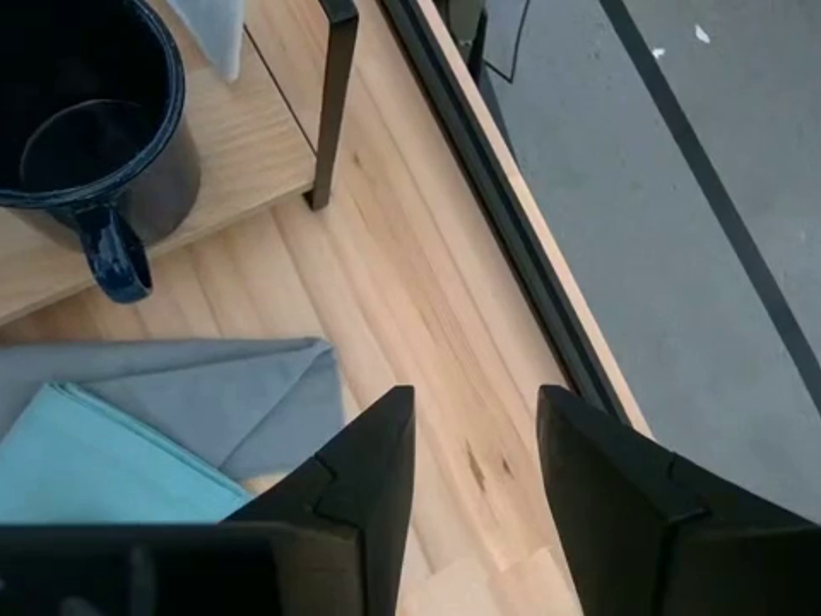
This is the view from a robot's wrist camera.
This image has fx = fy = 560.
the blue cloth at [84, 467] vertical offset from gripper line, gripper frame (cm) = down by 12.2
range to the navy mug at [38, 82] from gripper tips (cm) = 27.9
the handle at [115, 254] forward distance from tips along the approach axis (cm) = 12.1
